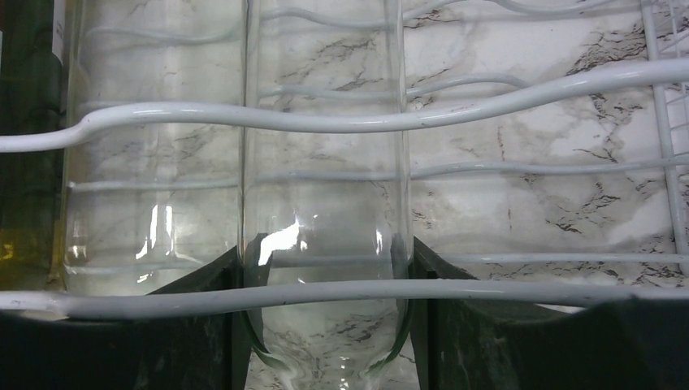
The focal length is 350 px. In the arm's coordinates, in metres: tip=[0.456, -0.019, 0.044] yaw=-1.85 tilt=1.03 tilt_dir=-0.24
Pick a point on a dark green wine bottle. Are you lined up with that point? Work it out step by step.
Dark green wine bottle: at (32, 18)
Where the gripper would land if lowered straight down: (338, 243)
Gap right in the image ~ -0.132 m
Gap up in the image ~ 0.100 m
Image right, in the arm's axes = (cos(yaw), sin(yaw)) = (cos(-1.85), sin(-1.85)) = (-0.276, -0.961)
Image up, in the arm's axes = (-sin(yaw), cos(yaw)) = (0.961, -0.276)
Move = gap right * image right + gap up * image up = -0.132 * (-0.276, -0.961) + 0.100 * (0.961, -0.276) = (0.133, 0.099) m
New position = tip + move = (0.456, -0.019) + (0.133, 0.099) = (0.589, 0.080) m
Distance to move = sqrt(0.133**2 + 0.099**2) = 0.166 m
Lined up (within 0.02 m)? 0.166 >= 0.02, so no
